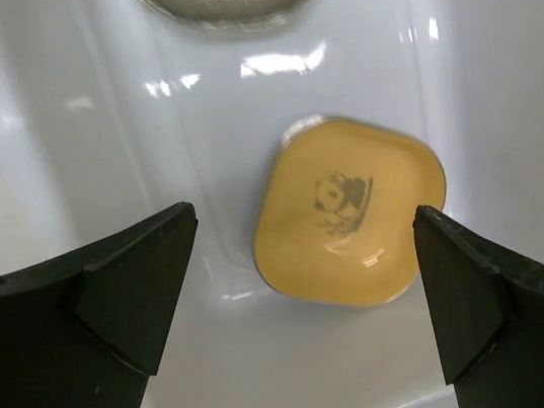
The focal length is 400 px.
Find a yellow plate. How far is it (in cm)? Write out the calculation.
Location: (350, 180)
Endpoints: (326, 302), (373, 127)
Size in pixels = √((373 − 326)² + (302 − 127)²) = 181 px
Real size ≈ 15.0 cm
Depth = focal length × real size ÷ size in pixels = 400 × 15.0 ÷ 181 = 33.1 cm
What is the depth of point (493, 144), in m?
0.344
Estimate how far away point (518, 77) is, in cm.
30.1
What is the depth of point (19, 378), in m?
0.067
